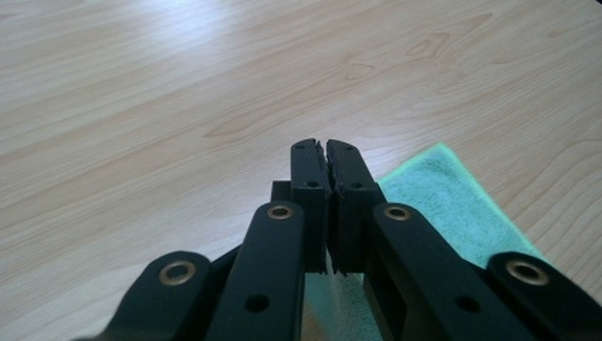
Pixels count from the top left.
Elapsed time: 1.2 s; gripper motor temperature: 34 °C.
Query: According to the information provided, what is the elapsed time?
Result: 1.2 s
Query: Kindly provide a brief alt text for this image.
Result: Black gripper above a turquoise cloth
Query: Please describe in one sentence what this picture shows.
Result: A black robotic gripper with its fingers together is positioned above a light wood-grain surface on which a turquoise cloth lies.
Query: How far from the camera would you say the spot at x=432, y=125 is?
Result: 24.9 centimeters
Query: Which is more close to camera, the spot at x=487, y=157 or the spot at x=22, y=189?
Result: the spot at x=22, y=189
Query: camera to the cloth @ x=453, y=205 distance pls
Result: 21.9 centimeters
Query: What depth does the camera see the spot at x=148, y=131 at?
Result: 21.4 centimeters
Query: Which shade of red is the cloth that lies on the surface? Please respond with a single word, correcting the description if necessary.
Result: Turquoise
